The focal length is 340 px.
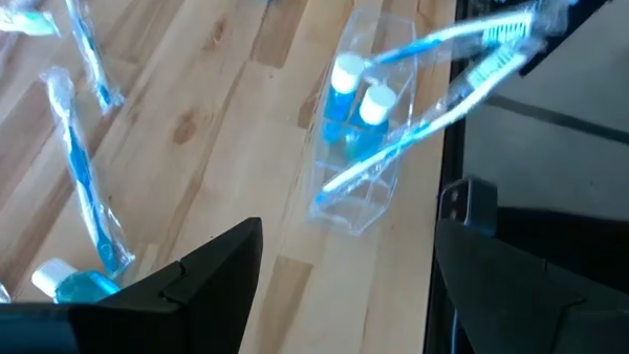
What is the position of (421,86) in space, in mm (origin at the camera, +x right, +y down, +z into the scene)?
(124, -104, 390)

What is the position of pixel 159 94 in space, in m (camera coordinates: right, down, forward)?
(-0.155, -0.083, 0.339)

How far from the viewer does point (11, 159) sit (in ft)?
0.97

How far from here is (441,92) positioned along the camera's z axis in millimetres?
390

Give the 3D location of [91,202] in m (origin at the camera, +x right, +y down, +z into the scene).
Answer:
(-0.187, 0.022, 0.283)

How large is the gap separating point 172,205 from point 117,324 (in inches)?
10.77

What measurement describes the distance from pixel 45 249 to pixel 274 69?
0.27 m

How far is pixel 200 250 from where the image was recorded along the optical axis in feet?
0.27

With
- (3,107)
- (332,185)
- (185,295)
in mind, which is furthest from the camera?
(3,107)

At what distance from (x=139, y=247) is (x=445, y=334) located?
0.27 metres

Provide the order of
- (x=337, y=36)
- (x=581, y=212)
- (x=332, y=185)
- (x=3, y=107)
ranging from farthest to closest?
1. (x=581, y=212)
2. (x=337, y=36)
3. (x=3, y=107)
4. (x=332, y=185)

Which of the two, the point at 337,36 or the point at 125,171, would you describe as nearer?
the point at 125,171

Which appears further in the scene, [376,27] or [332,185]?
[376,27]

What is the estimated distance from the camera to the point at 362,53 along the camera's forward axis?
0.40 meters

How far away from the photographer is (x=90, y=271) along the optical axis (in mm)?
257

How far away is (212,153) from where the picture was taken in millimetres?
323

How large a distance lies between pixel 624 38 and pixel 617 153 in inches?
31.03

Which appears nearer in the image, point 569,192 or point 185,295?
point 185,295

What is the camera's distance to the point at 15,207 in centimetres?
28.0

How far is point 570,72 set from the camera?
1.63m

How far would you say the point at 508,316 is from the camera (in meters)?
0.07

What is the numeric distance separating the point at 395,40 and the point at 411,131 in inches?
9.02
